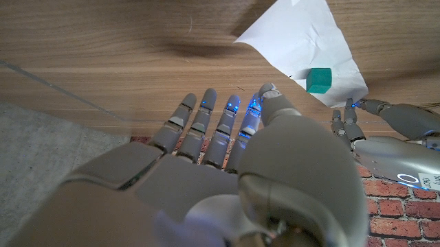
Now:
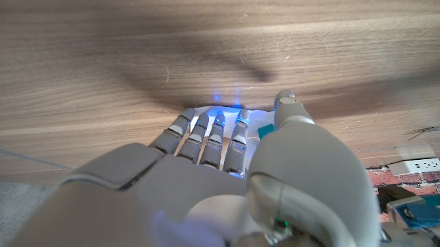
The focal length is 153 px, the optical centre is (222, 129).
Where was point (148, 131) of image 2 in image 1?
[171, 79]
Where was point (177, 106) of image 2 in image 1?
[198, 56]
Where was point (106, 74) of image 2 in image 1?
[141, 21]
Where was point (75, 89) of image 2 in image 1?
[115, 34]
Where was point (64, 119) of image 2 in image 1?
[104, 62]
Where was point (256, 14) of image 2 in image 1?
out of view
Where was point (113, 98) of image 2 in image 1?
[145, 44]
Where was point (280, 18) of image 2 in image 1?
out of view
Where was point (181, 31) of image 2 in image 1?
out of view
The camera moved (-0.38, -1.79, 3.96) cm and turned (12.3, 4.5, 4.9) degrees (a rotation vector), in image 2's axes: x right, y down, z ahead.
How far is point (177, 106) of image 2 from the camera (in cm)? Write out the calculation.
Same point in image 1: (198, 56)
Lens distortion: small, but non-square pixels can throw off triangulation
Depth ≈ 18.9 cm
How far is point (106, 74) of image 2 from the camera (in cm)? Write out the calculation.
Same point in image 1: (141, 21)
Lens distortion: small, but non-square pixels can throw off triangulation
Depth ≈ 14.3 cm
